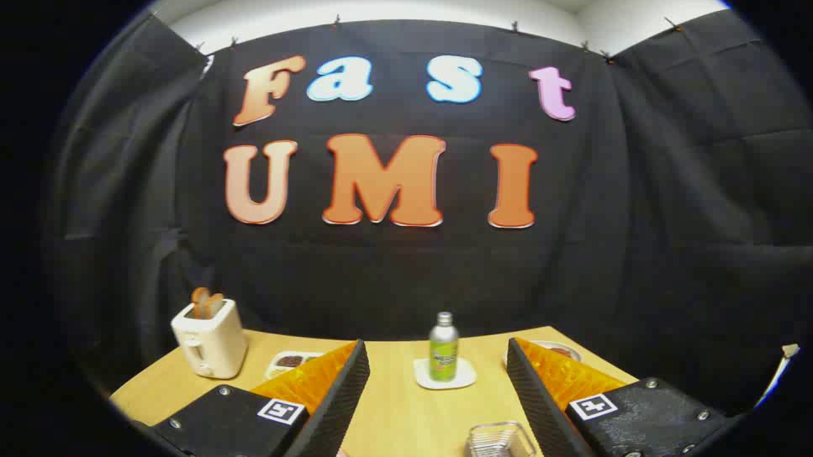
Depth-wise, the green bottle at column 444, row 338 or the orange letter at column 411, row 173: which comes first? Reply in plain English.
Between the green bottle at column 444, row 338 and the orange letter at column 411, row 173, the one that comes first in depth is the green bottle.

